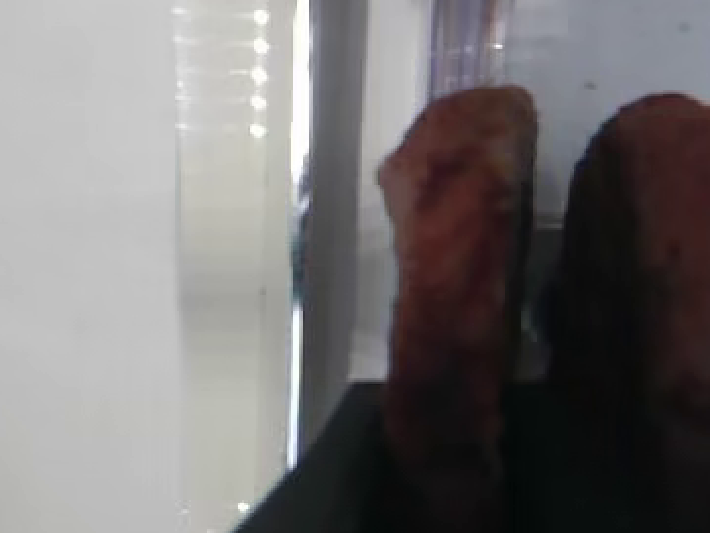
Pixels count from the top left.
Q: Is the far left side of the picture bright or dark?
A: The far left side of the picture is bright.
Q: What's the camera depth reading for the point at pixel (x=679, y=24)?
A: The depth is 0.174 metres.
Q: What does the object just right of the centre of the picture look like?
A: A rough, reddish-brown, elongated upright object
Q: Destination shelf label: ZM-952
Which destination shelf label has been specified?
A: The specified destination shelf label is ZM-952.
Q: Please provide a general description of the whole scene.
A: The photo is blurry and shows two rough, reddish-brown upright objects on the right, above a dark area at the bottom. The left side is occupied by a plain white surface, beside a pale vertical strip with a column of small bright reflections. A bright, shiny vertical edge and a grey band separate this strip from the reddish-brown objects.
